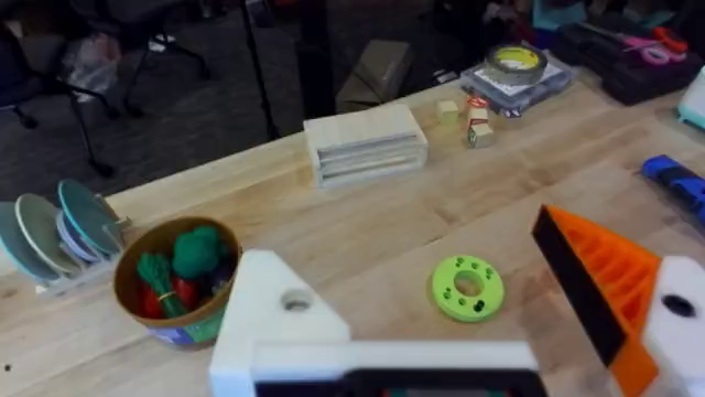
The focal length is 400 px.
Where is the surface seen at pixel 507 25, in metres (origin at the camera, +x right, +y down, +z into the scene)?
(0.915, -1.022, 2.326)

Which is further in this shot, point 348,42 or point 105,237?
point 348,42

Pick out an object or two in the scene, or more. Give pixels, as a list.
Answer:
- bare white holder (275, 320)

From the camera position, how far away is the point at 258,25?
287.2 cm

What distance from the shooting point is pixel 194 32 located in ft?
9.435

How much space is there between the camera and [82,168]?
2.020 m

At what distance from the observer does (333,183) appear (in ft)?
2.138

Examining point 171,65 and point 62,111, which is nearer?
point 62,111

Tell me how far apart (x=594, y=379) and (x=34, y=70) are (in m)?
2.220

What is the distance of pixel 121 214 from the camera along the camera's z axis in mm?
632

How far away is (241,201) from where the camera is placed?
64.0cm

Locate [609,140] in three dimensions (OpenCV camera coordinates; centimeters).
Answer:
(45.6, -10.8, 70.3)

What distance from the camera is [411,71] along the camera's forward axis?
8.027ft

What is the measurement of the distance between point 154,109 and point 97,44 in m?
0.674

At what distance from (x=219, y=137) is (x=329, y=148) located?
1633 mm

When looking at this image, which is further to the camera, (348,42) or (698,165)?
(348,42)

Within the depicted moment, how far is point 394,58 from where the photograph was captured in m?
2.290

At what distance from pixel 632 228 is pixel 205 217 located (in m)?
0.595
